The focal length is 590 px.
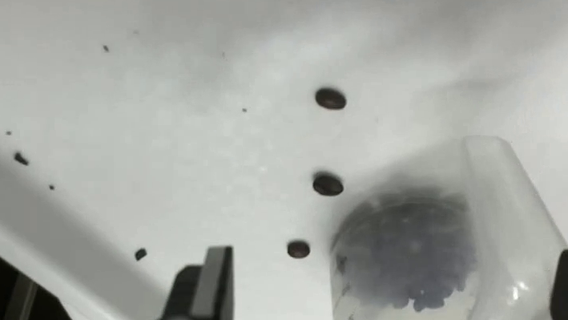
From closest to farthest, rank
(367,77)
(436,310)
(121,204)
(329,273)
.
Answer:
(436,310) → (367,77) → (121,204) → (329,273)

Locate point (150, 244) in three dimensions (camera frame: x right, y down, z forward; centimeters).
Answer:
(-5.9, 3.7, 25.4)

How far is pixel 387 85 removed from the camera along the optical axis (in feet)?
0.719

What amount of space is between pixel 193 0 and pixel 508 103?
0.124 meters

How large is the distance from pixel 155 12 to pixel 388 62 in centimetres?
8.3

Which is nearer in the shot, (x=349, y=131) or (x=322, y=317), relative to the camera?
(x=349, y=131)

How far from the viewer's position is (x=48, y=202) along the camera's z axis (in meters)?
0.233

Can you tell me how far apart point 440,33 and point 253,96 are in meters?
0.069

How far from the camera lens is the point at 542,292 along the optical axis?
0.175 metres

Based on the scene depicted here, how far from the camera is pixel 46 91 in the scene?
0.685ft

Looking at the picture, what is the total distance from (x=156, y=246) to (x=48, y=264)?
1.82 inches

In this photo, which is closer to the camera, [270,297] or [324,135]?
[324,135]

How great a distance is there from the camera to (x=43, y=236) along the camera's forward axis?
0.747 ft

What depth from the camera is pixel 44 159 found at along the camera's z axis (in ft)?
0.736

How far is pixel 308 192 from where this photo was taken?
0.245 m

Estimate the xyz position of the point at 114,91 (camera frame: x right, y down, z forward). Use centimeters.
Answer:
(-6.1, -2.4, 21.1)

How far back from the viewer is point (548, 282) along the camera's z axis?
17.6cm

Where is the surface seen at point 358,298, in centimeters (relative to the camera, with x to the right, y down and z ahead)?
(2.9, 5.3, 22.3)

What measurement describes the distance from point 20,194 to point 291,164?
10.6cm

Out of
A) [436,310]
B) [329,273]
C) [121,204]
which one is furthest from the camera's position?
[329,273]

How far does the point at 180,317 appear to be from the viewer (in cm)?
11.3

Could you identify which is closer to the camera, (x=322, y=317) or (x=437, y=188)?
(x=437, y=188)
